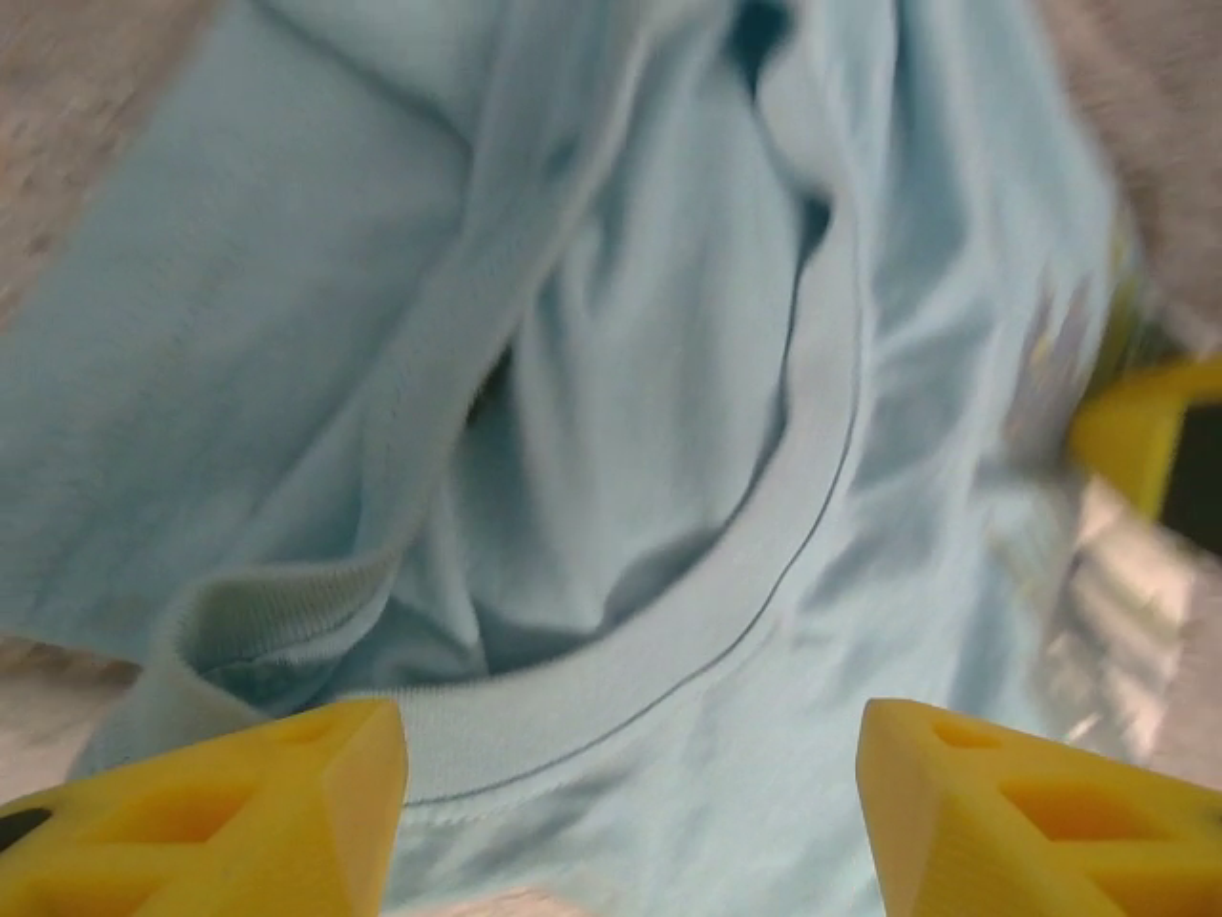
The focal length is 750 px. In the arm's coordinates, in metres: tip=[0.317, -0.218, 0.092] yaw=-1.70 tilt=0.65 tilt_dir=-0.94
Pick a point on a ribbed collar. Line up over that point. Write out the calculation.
Ribbed collar: at (764, 575)
Where the gripper would land: (479, 633)
Offset right in the picture ≈ 0.070 m
Offset up in the picture ≈ 0.005 m
Picture right, in the arm's axes = (cos(yaw), sin(yaw)) = (cos(-1.70), sin(-1.70)) = (-0.129, -0.992)
Picture up, in the arm's axes = (-sin(yaw), cos(yaw)) = (0.992, -0.129)
Move = offset right × picture right + offset up × picture up = 0.070 × (-0.129, -0.992) + 0.005 × (0.992, -0.129) = (-0.004, -0.070) m
Target = tip + move = (0.317, -0.218) + (-0.004, -0.070) = (0.313, -0.288) m
Distance to move = √((-0.004)² + (-0.070)²) = 0.070 m
Lined up before the move (within 0.02 m)? 0.070 ≥ 0.02, so no
